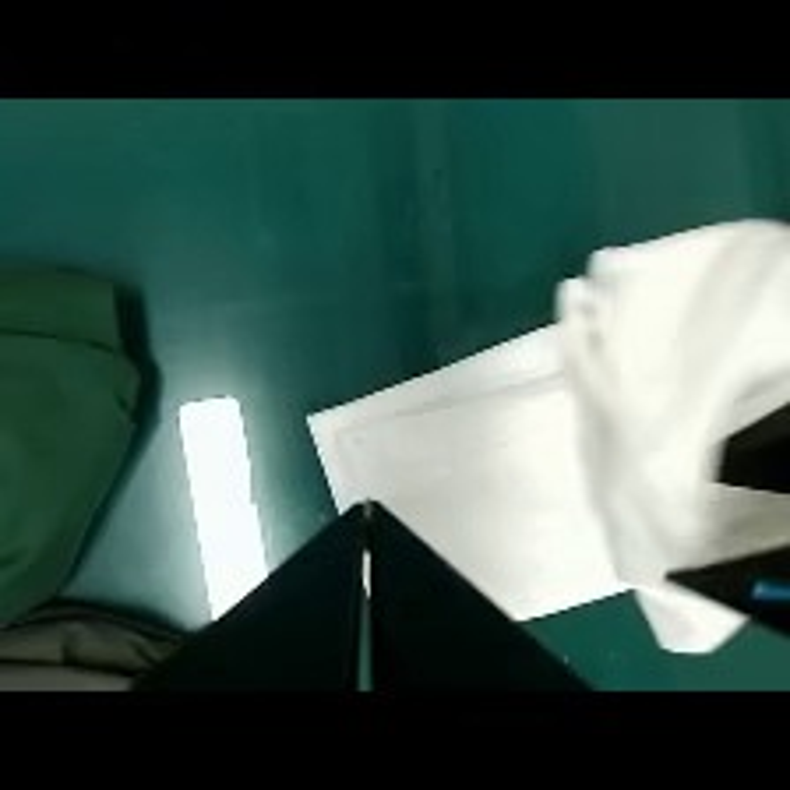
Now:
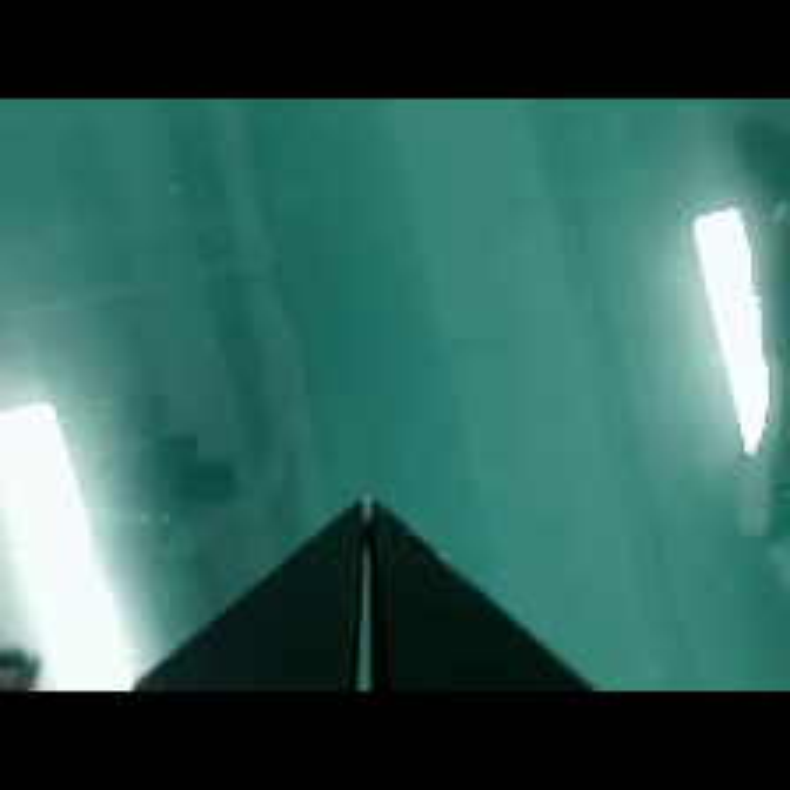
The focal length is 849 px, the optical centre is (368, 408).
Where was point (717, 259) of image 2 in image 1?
out of view
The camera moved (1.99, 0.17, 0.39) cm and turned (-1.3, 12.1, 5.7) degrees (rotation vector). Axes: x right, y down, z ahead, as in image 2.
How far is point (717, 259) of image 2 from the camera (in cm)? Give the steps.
In image 1: out of view, so can't triangulate
Estimated depth ≈ 43.6 cm
